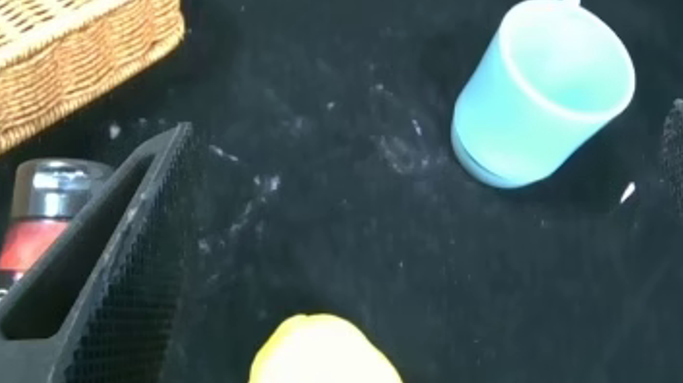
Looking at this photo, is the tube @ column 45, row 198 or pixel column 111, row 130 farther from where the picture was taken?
pixel column 111, row 130
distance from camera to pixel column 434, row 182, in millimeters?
377
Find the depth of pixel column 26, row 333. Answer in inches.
3.3
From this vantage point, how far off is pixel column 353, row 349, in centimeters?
26.8
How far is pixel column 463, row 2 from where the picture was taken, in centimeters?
45.7
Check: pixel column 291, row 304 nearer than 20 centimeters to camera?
No.
